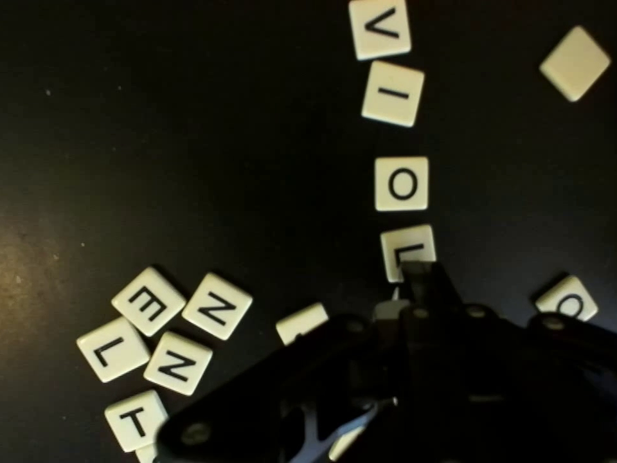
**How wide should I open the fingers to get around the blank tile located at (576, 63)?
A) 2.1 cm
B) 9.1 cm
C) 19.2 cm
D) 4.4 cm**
A

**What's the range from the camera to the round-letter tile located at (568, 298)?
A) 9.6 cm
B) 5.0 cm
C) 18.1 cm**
C

